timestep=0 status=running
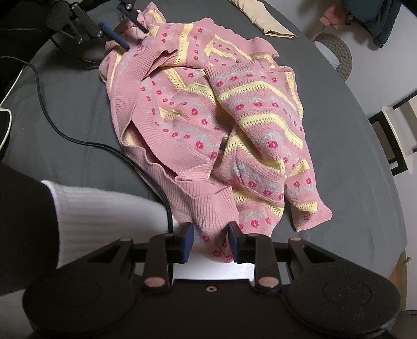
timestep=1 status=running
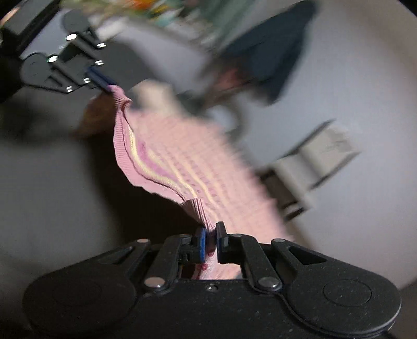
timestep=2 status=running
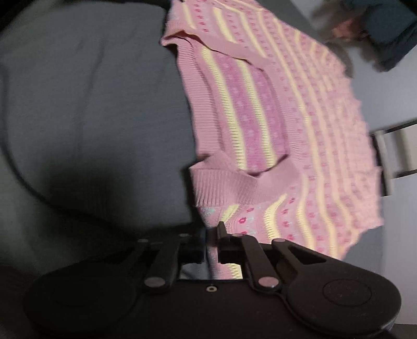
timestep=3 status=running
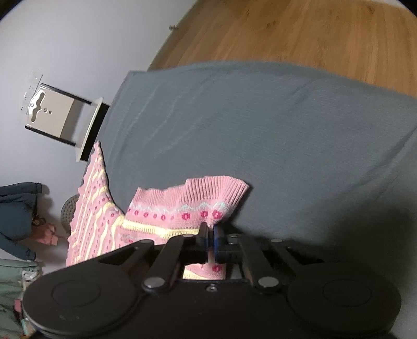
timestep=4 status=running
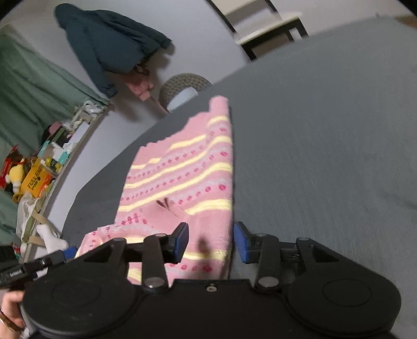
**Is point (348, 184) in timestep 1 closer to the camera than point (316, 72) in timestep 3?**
No.

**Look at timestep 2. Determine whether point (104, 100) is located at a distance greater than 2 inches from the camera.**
Yes.

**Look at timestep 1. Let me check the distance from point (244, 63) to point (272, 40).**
11.8 inches.

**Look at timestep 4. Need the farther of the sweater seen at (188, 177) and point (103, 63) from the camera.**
Point (103, 63).

